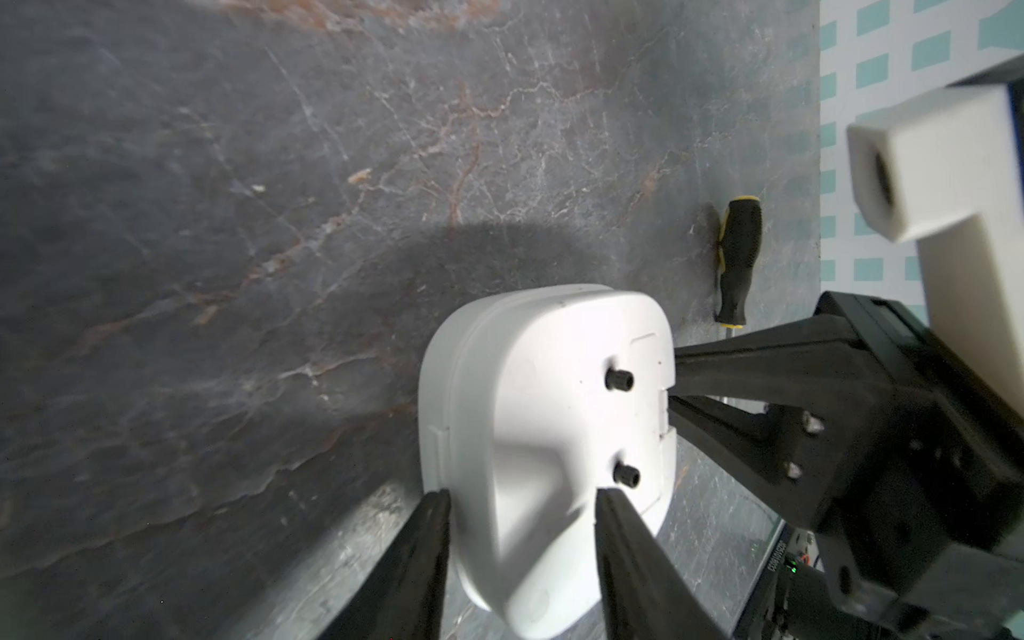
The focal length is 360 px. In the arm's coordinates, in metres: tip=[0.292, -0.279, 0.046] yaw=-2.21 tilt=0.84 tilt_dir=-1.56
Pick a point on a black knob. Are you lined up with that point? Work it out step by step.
Black knob: at (625, 475)
Going straight down, the gripper lands at: (517, 513)
Error right in the image ≈ 0.041 m
Error up in the image ≈ 0.000 m
Image right, in the arm's axes = (cos(yaw), sin(yaw)) = (cos(-2.21), sin(-2.21)) = (-0.597, -0.803)
Image up, in the arm's axes = (-sin(yaw), cos(yaw)) = (0.803, -0.597)
Move = error right * image right + error up * image up = 0.041 * (-0.597, -0.803) + 0.000 * (0.803, -0.597) = (-0.024, -0.033) m
Goal = tip + move = (0.292, -0.279) + (-0.024, -0.033) = (0.268, -0.312) m
Distance to move = sqrt((-0.024)^2 + (-0.033)^2) = 0.041 m
Lined up (within 0.02 m)? 0.041 >= 0.02, so no
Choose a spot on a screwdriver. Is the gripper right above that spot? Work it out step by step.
Screwdriver: at (737, 254)
Going straight down, the gripper lands at: (517, 513)
Error right in the image ≈ 0.203 m
Error up in the image ≈ 0.084 m
Image right, in the arm's axes = (cos(yaw), sin(yaw)) = (cos(-2.21), sin(-2.21)) = (-0.597, -0.803)
Image up, in the arm's axes = (-sin(yaw), cos(yaw)) = (0.803, -0.597)
Move = error right * image right + error up * image up = 0.203 * (-0.597, -0.803) + 0.084 * (0.803, -0.597) = (-0.054, -0.213) m
Goal = tip + move = (0.292, -0.279) + (-0.054, -0.213) = (0.238, -0.492) m
Distance to move = sqrt((-0.054)^2 + (-0.213)^2) = 0.220 m
Lined up (within 0.02 m)? 0.220 >= 0.02, so no
